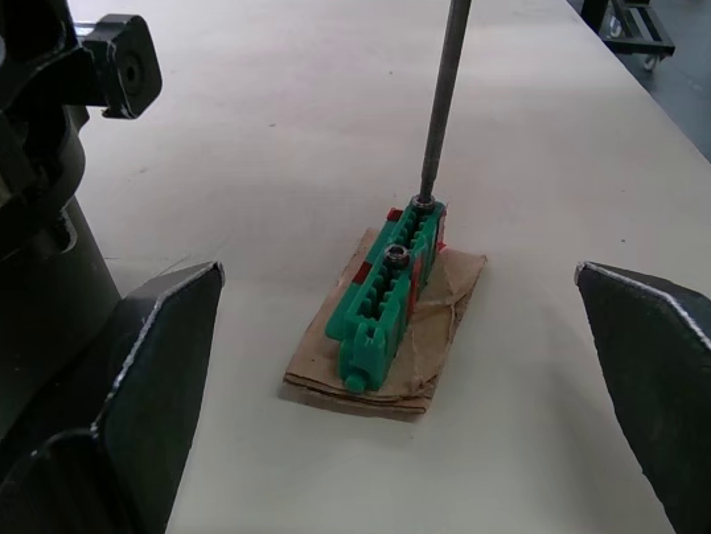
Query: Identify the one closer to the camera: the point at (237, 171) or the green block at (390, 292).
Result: The green block at (390, 292).
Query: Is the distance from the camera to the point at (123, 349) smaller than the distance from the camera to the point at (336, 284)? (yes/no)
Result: Yes.
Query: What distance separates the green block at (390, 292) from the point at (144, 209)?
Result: 7.6 cm.
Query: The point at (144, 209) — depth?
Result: 13.7 cm.
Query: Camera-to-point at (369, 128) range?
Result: 17.0 cm.
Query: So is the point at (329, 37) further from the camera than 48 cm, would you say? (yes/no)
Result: No.
